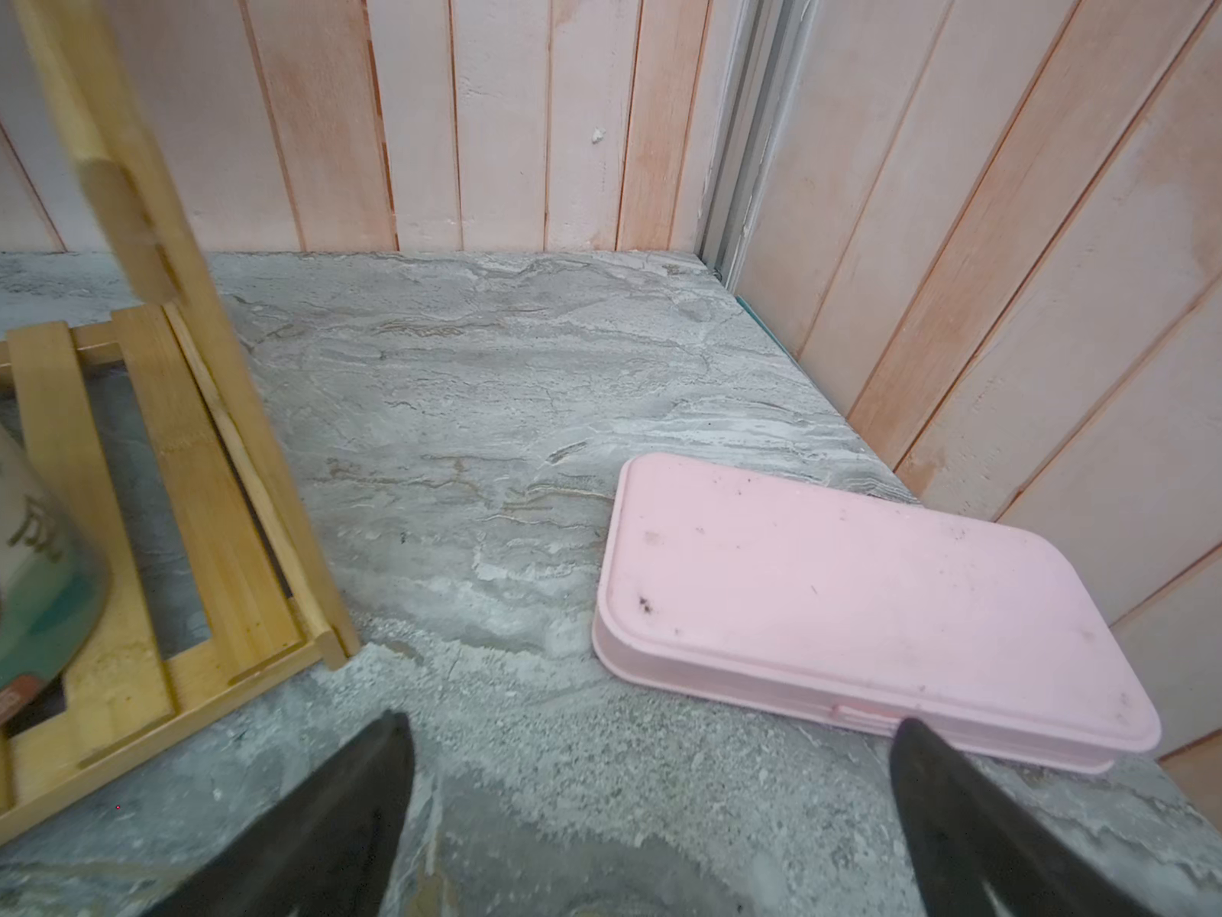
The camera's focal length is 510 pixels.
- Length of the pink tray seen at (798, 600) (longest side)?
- 205 millimetres
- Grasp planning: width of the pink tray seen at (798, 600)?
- 94 millimetres
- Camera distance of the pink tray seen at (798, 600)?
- 190 millimetres
